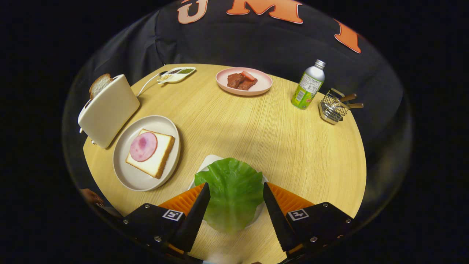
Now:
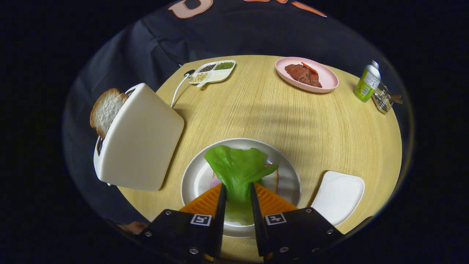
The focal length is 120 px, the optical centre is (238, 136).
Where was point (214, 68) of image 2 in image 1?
[178, 72]
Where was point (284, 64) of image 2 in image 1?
[228, 73]
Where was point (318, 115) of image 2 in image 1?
[229, 111]
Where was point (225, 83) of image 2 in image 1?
[178, 83]
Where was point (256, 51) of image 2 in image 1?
[223, 62]
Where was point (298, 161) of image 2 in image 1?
[192, 141]
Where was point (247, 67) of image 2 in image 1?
[202, 74]
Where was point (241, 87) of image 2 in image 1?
[185, 88]
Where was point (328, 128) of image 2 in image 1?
[233, 121]
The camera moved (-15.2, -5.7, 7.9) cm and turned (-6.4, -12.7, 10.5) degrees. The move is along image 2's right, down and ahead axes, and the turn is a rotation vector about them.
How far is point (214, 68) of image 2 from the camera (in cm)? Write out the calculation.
In image 1: (178, 72)
Lens distortion: too large to triangulate
Estimated depth ≈ 37.1 cm
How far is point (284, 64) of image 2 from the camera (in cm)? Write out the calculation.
In image 1: (228, 73)
Lens distortion: too large to triangulate
Estimated depth ≈ 31.2 cm
